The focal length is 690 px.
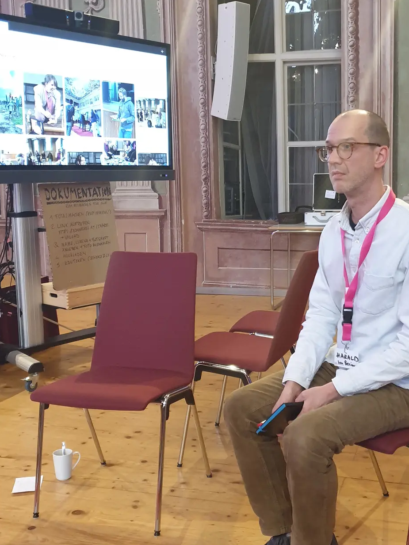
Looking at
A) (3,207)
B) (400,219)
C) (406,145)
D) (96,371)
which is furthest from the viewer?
(3,207)

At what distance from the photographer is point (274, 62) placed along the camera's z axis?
6388 mm

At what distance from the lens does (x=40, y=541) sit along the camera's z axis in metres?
2.27

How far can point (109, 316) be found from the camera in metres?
2.70

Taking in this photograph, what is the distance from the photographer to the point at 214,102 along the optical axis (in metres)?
6.28

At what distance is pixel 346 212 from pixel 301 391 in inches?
22.2

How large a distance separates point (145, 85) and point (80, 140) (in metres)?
0.70

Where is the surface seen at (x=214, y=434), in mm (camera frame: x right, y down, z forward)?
(48, 740, 3142)

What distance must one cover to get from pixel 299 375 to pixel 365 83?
4.47m

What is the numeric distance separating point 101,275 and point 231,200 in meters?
2.69

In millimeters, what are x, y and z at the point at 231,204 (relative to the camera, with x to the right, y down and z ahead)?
(269, -660, 6664)

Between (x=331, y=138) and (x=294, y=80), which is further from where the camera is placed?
(x=294, y=80)

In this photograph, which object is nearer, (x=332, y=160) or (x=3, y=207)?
(x=332, y=160)

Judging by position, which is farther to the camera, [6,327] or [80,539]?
[6,327]

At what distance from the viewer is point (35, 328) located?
4.17 meters

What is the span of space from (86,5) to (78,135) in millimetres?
3005

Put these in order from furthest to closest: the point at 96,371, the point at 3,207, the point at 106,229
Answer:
the point at 3,207, the point at 106,229, the point at 96,371

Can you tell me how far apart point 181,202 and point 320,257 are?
4.47m

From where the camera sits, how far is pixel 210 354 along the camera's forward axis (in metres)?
2.74

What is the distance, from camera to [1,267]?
14.5 feet

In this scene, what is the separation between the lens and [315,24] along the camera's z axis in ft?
20.4

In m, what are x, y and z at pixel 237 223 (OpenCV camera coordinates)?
(0.31, -0.45, 6.38)

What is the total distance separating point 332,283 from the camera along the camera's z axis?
2.13 meters
